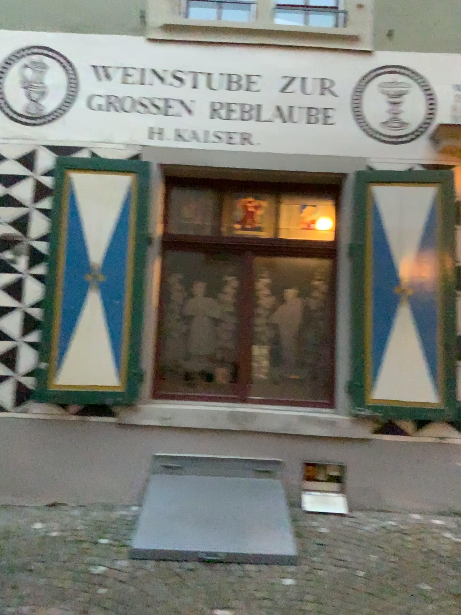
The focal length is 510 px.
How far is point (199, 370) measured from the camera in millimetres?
4168

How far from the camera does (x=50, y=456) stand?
12.7ft

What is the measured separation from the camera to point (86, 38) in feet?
14.1

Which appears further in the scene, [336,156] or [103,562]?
[336,156]

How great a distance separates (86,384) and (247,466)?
4.41 ft

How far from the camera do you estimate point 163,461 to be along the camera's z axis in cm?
383

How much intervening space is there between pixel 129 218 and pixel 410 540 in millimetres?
3006

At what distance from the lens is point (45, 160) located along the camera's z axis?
13.6 ft

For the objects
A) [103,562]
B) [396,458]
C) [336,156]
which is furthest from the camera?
[336,156]

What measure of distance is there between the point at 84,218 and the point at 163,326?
41.7 inches

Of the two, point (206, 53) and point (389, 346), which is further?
point (206, 53)

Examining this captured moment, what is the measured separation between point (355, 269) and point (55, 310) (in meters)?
2.35

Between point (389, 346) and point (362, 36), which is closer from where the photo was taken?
point (389, 346)

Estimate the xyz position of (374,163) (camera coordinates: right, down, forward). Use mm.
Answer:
(1166, -1104, 4133)

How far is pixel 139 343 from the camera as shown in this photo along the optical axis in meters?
3.91

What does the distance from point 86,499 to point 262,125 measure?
3.22m

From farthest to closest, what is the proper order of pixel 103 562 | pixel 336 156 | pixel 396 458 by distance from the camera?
pixel 336 156 → pixel 396 458 → pixel 103 562

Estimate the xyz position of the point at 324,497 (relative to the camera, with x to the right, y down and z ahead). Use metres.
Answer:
(0.69, 1.43, 3.75)

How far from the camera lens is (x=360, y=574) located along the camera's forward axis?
2.85 metres

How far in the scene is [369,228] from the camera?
3.99m

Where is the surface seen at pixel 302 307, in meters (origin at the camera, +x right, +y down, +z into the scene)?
(0.60, 0.05, 4.23)

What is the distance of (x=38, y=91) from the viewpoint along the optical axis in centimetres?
426

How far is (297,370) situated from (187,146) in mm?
2014
